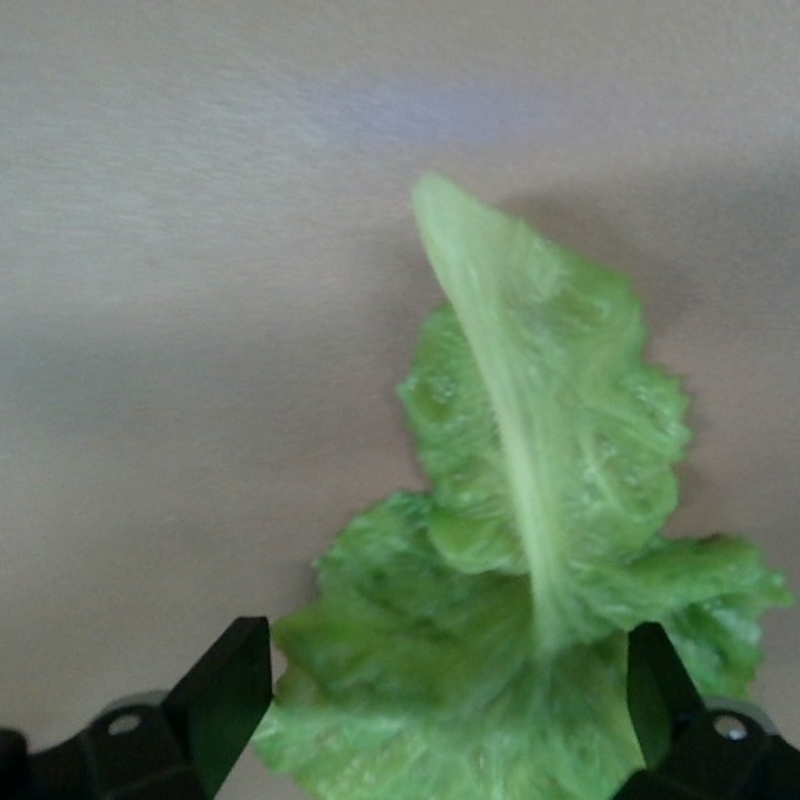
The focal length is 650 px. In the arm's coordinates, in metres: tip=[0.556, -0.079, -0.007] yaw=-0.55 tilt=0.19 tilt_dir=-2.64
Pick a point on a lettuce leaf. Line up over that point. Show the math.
Lettuce leaf: at (457, 649)
Spot straight below the gripper: (455, 637)
Offset right in the picture ≈ 0.003 m
Offset up in the picture ≈ 0.012 m
Picture right, in the arm's axes = (cos(yaw), sin(yaw)) = (cos(-0.55), sin(-0.55)) = (0.853, -0.523)
Picture up, in the arm's axes = (-sin(yaw), cos(yaw)) = (0.523, 0.853)
Move = offset right × picture right + offset up × picture up = 0.003 × (0.853, -0.523) + 0.012 × (0.523, 0.853) = (0.009, 0.009) m
Target = tip + move = (0.556, -0.079) + (0.009, 0.009) = (0.565, -0.070) m
Distance to move = √(0.009² + 0.009²) = 0.013 m
Lined up before the move (within 0.02 m)? 0.013 < 0.02, so yes
